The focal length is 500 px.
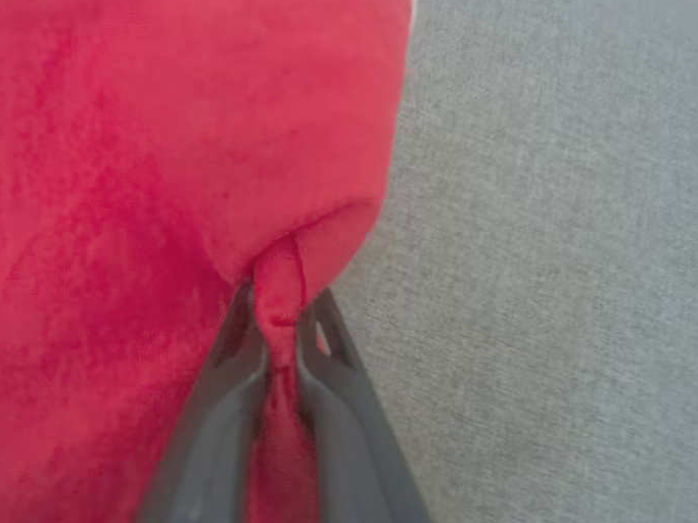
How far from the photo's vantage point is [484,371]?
0.468 feet

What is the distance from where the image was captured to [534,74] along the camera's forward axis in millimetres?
175

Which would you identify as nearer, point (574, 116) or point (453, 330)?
point (453, 330)

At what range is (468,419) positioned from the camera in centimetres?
13.9

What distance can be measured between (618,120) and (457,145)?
0.06 metres

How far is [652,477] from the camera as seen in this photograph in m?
0.15

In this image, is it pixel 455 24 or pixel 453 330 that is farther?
pixel 455 24

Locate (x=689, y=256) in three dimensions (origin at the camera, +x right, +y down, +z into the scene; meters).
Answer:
(0.108, -0.001, 0.167)

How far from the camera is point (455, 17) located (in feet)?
0.57

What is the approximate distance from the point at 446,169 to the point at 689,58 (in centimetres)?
11.3

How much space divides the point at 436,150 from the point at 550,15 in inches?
2.92

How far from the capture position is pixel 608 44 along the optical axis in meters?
0.19

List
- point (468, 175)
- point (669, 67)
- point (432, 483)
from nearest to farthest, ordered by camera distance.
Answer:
point (432, 483) → point (468, 175) → point (669, 67)

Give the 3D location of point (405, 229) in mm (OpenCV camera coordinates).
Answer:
(16, -9, 148)

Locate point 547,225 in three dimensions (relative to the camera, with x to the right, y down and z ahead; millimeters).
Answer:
(60, -11, 159)

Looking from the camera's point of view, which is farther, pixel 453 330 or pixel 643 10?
pixel 643 10

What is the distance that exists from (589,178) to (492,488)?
0.10 meters

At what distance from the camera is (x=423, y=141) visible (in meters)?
0.16

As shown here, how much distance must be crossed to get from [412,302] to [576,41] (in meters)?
0.12

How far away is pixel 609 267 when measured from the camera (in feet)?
0.52

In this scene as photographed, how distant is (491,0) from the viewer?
181 millimetres

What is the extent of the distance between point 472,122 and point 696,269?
8.5 cm

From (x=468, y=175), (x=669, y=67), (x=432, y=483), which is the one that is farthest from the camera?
(x=669, y=67)
